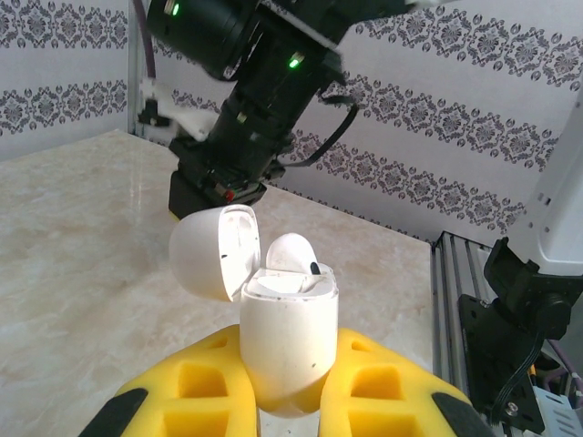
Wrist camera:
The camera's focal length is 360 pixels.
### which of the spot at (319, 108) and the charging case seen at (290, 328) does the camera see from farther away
spot at (319, 108)

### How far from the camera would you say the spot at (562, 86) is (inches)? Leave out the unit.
22.2

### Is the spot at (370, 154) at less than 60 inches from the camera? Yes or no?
yes

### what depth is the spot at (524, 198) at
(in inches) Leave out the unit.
25.5

